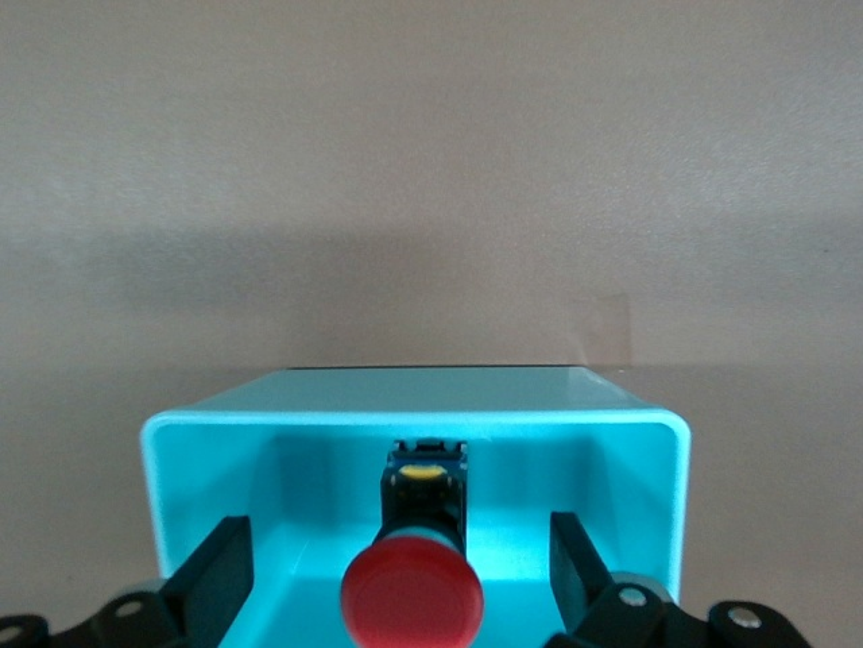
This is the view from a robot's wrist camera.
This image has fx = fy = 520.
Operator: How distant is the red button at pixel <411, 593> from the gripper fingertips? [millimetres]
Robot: ~32 millimetres
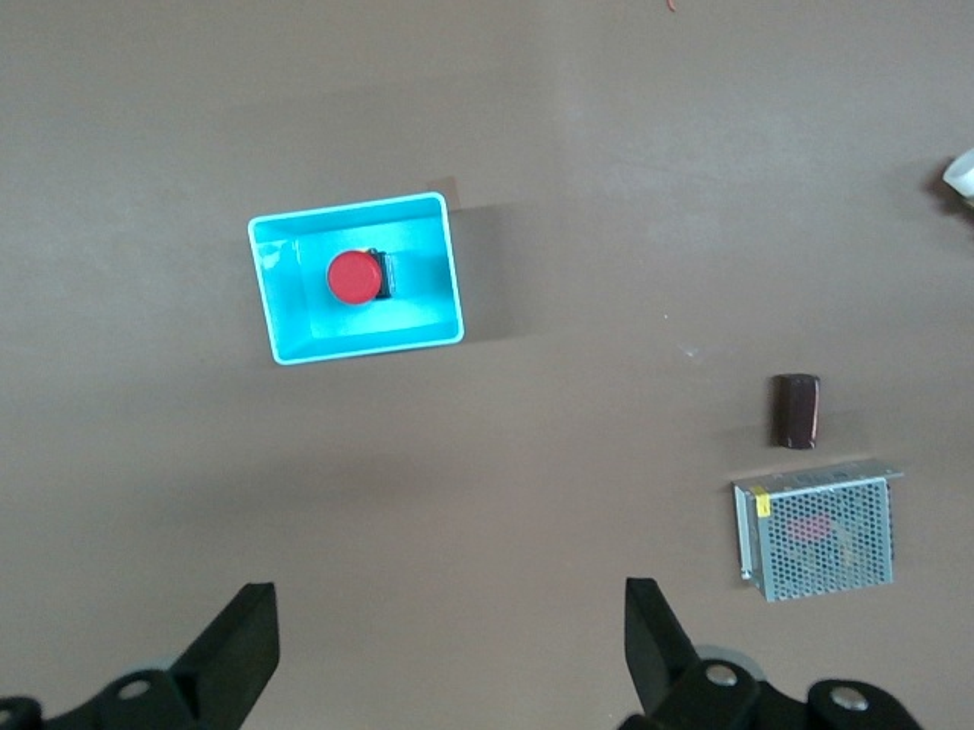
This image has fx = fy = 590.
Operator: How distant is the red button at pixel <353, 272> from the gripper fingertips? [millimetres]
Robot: ~298 millimetres
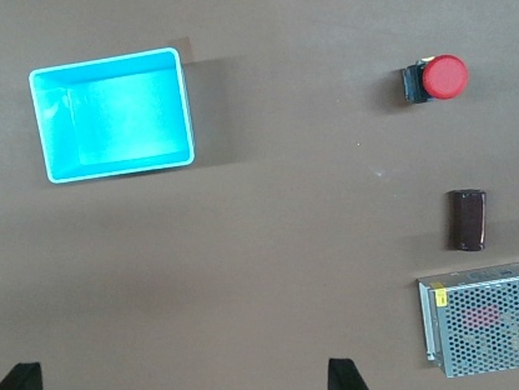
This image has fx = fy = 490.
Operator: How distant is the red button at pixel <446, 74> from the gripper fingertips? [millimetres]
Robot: ~373 millimetres
